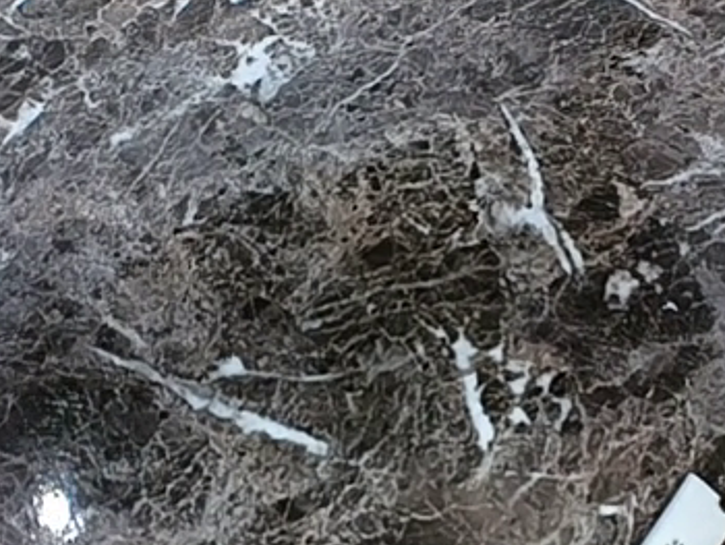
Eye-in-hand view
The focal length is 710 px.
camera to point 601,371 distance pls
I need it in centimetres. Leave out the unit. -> 24.6
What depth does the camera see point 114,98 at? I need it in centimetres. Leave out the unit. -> 25.2
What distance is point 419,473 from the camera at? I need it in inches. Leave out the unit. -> 9.1
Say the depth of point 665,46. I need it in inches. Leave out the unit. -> 11.3
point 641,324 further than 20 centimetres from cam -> Yep.
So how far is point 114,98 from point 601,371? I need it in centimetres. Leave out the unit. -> 20.6
